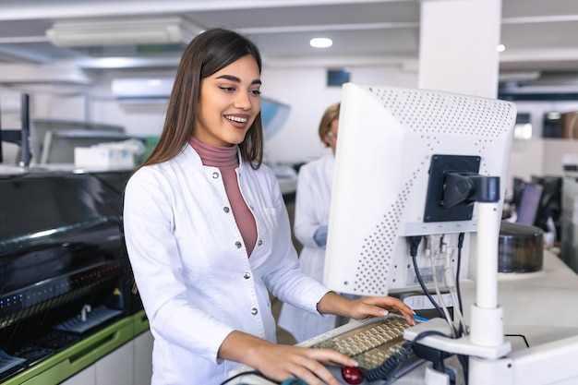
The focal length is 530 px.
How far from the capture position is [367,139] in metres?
0.92

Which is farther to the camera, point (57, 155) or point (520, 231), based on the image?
point (57, 155)

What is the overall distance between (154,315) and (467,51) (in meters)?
2.52

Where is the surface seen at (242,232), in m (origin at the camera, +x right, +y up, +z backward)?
(-0.12, -0.10, -1.33)

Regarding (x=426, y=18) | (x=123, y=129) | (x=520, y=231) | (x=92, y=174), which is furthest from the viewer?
(x=123, y=129)

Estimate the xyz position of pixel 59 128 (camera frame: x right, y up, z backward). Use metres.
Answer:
(-1.72, 0.48, -3.99)

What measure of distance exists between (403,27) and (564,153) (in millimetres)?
2261

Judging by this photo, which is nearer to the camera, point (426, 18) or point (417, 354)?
point (417, 354)

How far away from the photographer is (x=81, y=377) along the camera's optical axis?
5.67ft

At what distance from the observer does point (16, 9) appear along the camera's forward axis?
11.6 feet

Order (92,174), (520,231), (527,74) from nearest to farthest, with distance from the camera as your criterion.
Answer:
(520,231) < (92,174) < (527,74)

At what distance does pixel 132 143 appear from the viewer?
3547 millimetres

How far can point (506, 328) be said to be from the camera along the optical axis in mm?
1295

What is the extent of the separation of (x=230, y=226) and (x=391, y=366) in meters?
0.53

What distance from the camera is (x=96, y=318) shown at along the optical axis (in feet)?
6.33

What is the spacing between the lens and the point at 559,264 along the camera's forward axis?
83.3 inches

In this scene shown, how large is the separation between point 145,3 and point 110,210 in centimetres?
175

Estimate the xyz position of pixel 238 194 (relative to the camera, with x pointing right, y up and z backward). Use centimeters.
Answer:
(-13, 0, -137)

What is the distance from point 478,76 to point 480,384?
2.45 m

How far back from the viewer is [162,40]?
3.64 m

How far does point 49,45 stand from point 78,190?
315 centimetres

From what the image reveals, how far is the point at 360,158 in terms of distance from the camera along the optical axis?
918mm

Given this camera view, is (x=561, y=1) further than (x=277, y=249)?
Yes
